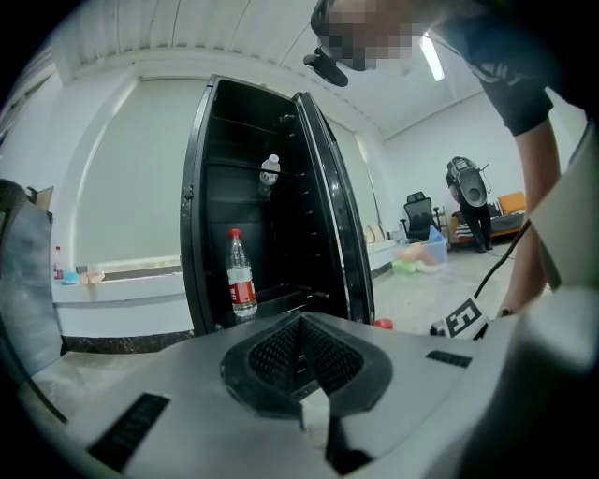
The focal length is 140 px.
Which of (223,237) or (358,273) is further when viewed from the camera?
(223,237)

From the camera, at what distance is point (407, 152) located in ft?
7.758

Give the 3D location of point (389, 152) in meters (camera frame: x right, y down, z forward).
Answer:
(2.161, -2.093, 2.679)

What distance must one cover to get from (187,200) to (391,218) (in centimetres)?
260.5

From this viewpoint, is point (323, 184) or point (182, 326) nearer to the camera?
point (323, 184)

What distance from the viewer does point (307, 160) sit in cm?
45.0

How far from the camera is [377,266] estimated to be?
5.122ft

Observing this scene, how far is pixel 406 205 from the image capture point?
7.676 ft

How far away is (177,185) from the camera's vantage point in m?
0.807

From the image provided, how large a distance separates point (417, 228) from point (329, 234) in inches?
108.22

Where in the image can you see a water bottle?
(242, 276)

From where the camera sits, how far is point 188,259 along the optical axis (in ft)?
0.667

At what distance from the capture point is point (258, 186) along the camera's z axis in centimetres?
61.7

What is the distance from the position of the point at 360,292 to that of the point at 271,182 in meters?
0.472

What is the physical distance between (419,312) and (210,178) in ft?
4.000

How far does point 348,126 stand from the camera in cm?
221.0

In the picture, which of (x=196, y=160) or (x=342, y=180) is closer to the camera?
(x=196, y=160)

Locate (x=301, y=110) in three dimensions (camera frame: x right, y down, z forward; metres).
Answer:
(0.014, -0.532, 0.454)
